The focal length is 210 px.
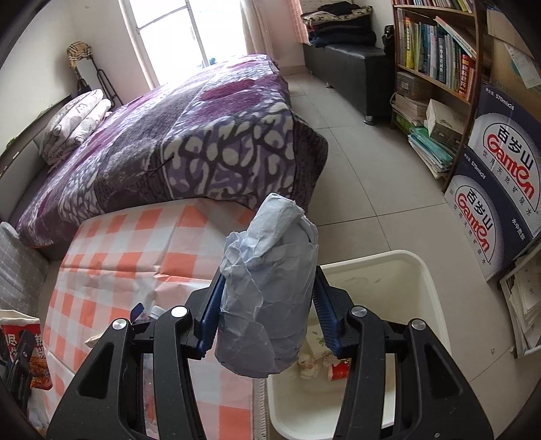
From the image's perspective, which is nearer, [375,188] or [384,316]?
[384,316]

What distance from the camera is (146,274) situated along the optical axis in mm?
286

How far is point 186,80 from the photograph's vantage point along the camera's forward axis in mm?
1019

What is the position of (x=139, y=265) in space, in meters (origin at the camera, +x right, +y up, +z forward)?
(-0.225, -0.075, 0.300)

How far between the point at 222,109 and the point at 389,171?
2.098 ft

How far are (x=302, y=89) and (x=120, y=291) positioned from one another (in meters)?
1.72

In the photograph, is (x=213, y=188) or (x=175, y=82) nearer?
(x=213, y=188)

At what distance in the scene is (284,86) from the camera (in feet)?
2.02

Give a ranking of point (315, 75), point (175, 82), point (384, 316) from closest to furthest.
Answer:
point (384, 316) → point (175, 82) → point (315, 75)

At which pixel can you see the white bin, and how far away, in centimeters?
(405, 271), 24.9 centimeters

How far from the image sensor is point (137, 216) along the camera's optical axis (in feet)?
1.29

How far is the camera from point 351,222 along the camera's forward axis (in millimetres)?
599

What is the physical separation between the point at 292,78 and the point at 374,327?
7.277 feet

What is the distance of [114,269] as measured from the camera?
0.30 m

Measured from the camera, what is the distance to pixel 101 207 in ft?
1.46

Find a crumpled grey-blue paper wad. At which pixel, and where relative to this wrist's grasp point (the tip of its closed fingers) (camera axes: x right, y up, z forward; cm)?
(267, 294), offset (-0.2, 0.7, -4.8)

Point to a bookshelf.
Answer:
(436,51)

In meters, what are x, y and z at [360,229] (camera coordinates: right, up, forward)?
(0.265, -0.026, 0.576)

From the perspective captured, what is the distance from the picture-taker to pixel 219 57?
176.9cm

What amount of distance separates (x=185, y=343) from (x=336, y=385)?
429mm
